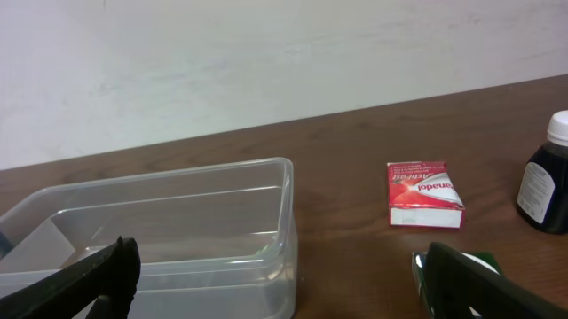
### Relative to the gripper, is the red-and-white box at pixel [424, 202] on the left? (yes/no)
no

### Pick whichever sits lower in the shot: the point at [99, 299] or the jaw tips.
The point at [99, 299].

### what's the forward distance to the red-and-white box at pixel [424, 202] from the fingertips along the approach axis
179mm forward.

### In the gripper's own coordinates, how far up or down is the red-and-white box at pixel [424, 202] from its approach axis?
93mm down.

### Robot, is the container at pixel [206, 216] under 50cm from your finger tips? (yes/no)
yes

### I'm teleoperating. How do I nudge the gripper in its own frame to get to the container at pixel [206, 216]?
89mm left / 129mm down / 203mm forward.

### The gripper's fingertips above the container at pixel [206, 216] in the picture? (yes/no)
No.

